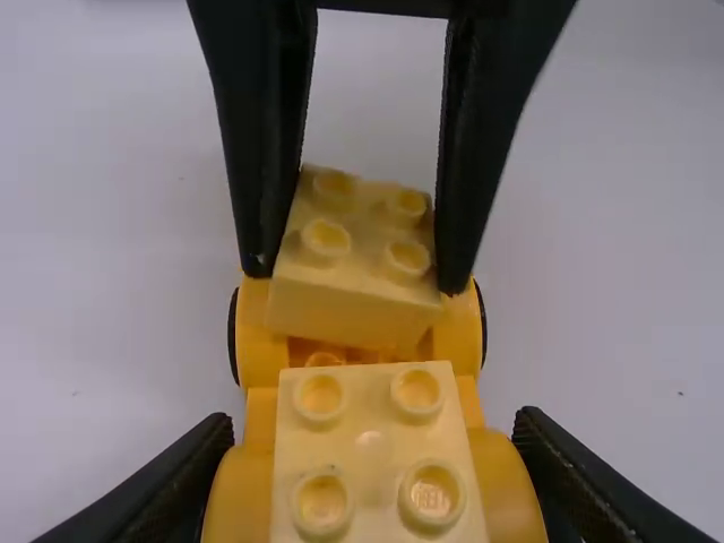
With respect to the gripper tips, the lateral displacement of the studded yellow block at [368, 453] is 0.001 m to the left.
